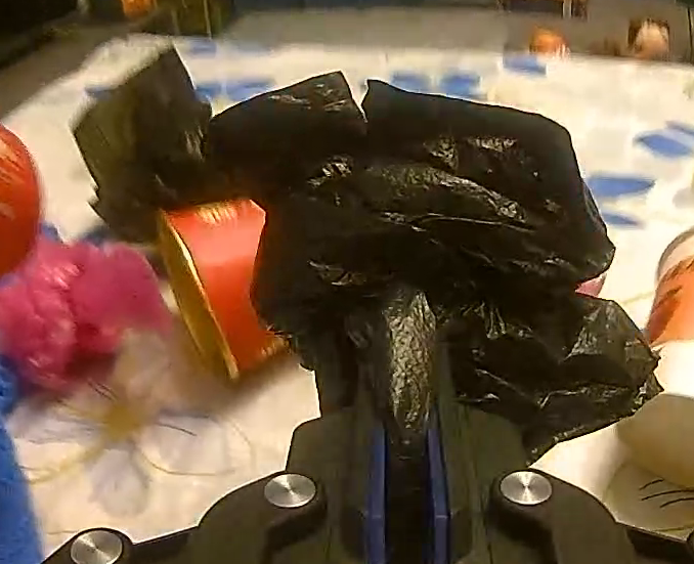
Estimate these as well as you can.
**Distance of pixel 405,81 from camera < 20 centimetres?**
no

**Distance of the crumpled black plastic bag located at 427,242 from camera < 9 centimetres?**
no

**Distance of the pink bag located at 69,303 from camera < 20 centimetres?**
no

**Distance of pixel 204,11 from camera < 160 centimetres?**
no

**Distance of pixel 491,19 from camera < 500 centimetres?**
yes

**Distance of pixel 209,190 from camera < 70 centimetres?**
yes

